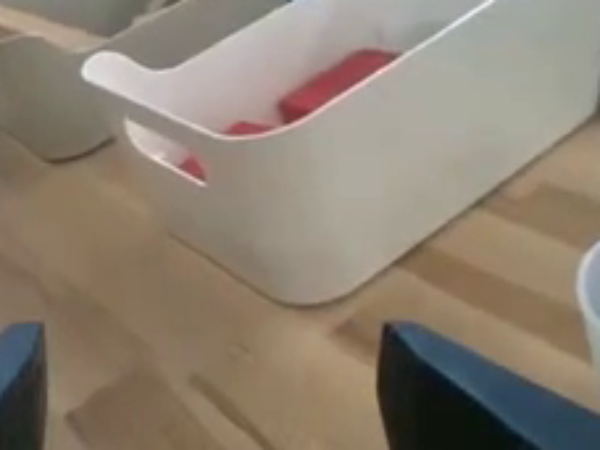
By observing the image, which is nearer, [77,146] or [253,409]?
[253,409]

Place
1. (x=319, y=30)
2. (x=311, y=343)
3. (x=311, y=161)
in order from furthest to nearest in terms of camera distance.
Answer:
1. (x=319, y=30)
2. (x=311, y=343)
3. (x=311, y=161)

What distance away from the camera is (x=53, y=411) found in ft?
1.037

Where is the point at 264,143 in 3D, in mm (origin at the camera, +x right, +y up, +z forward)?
(-13, 27, 280)

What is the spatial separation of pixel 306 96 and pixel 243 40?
0.044m

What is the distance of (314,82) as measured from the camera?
1.484 feet

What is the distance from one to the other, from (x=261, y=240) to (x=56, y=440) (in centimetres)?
10.5

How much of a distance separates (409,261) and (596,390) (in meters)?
0.088

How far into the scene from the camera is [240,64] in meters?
0.423

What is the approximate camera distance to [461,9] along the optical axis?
1.508ft

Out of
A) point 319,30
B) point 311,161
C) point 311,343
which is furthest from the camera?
point 319,30

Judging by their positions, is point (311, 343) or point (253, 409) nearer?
point (253, 409)

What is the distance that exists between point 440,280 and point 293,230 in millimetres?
63

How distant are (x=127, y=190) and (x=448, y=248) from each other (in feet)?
0.574

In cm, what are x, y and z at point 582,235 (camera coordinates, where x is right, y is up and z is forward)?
(10.1, -0.4, 33.7)

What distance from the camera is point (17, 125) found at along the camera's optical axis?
0.492 m

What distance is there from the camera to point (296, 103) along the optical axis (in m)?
0.438

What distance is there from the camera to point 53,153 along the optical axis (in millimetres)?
481

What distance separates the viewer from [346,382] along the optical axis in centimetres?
30.2

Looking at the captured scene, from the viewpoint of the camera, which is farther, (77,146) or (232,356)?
(77,146)

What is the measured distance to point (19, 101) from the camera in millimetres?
462

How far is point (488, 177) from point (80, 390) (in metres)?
0.182

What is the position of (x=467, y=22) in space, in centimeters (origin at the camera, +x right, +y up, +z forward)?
(5.6, 7.1, 31.2)
